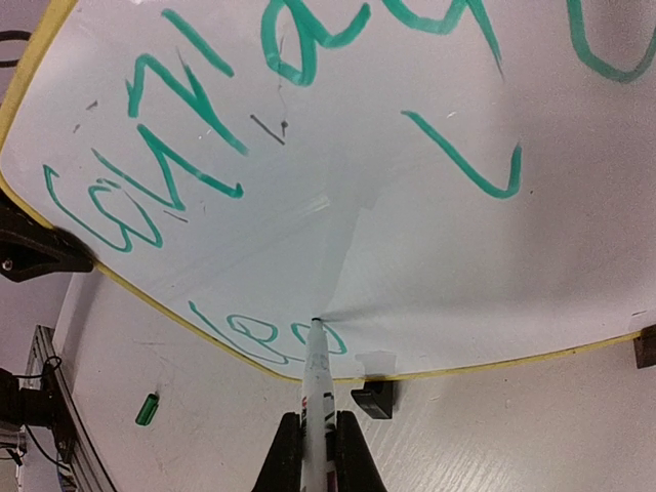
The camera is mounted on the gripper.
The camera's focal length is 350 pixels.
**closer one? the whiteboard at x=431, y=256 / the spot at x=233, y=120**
The spot at x=233, y=120

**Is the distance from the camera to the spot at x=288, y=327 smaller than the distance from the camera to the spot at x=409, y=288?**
No

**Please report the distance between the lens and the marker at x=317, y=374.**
Approximately 109 mm

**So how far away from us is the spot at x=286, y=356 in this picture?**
Approximately 181 mm

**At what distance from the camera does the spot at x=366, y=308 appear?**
Approximately 128 mm

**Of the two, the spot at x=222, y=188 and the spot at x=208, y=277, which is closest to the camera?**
The spot at x=222, y=188

